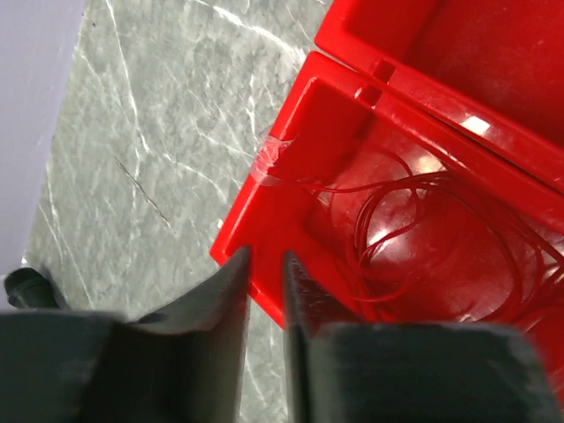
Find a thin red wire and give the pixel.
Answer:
(407, 228)

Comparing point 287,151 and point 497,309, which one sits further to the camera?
point 497,309

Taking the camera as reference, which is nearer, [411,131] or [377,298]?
[411,131]

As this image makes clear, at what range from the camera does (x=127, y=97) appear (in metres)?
0.337

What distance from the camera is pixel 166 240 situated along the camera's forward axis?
0.336m

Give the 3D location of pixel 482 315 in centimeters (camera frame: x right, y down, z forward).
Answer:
(11.5, 5.8, 19.5)

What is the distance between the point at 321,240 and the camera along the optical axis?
0.799 feet

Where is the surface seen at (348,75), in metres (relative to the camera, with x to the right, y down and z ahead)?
(0.027, -0.056, 0.139)

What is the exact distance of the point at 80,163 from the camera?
1.314 feet

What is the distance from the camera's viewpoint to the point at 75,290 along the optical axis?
0.455 meters

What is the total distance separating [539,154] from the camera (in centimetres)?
10.8

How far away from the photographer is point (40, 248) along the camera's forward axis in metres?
0.493

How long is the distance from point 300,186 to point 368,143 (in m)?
0.055

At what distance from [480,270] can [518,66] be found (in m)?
0.108

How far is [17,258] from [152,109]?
0.405 meters

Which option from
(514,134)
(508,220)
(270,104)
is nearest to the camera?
(514,134)

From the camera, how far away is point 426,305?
8.32 inches

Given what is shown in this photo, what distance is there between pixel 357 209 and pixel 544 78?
0.382 feet
